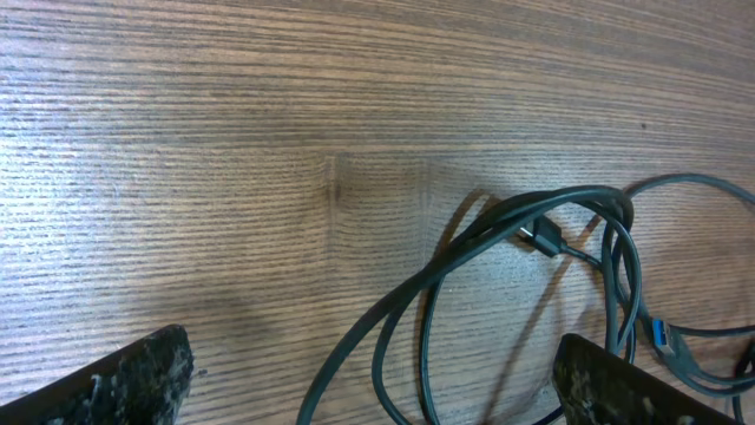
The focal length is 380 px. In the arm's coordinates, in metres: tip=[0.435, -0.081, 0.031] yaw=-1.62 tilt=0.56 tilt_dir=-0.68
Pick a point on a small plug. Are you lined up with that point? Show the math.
Small plug: pixel (540, 231)
Going straight down, the gripper lands at: (333, 306)
Gap right in the image ≈ 0.088 m
Gap up in the image ≈ 0.026 m
Image right, in the arm's axes = (cos(yaw), sin(yaw)) = (cos(-1.62), sin(-1.62)) = (-0.049, -0.999)
Image up, in the arm's axes = (-sin(yaw), cos(yaw)) = (0.999, -0.049)
Move = gap right · image right + gap up · image up = 0.088 · (-0.049, -0.999) + 0.026 · (0.999, -0.049) = (0.022, -0.089) m
New position = tip + move = (0.435, -0.081) + (0.022, -0.089) = (0.457, -0.170) m
Distance to move = √(0.022² + (-0.089)²) = 0.092 m
Lined up (within 0.02 m)? 0.092 ≥ 0.02, so no
